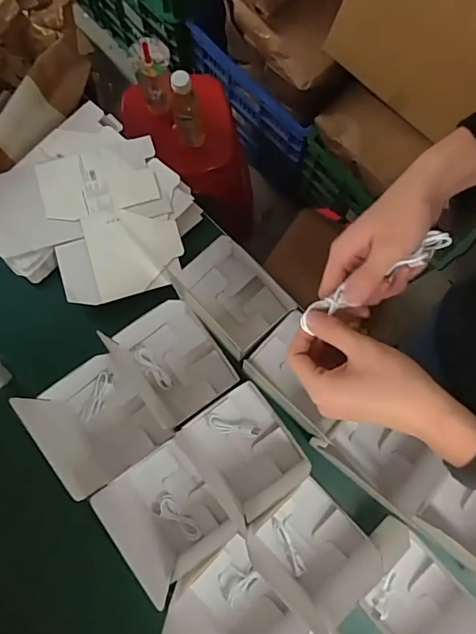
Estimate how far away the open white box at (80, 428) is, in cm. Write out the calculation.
Endpoints: (61, 379), (125, 470)
Actual span ≈ 14.9 cm
Apparent span = √((125 − 61)² + (470 − 379)²) = 111 px
Focal length ≈ 460 px
Depth = focal length × actual span / apparent span = 460 × 14.9 / 111 = 61.7 cm
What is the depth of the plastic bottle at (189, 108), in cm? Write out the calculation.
Endpoints: (178, 70), (193, 147)
Actual span ≈ 17.5 cm
Apparent span = √((193 − 178)² + (147 − 70)²) = 78 px
Depth = focal length × actual span / apparent span = 460 × 17.5 / 78 = 103.2 cm
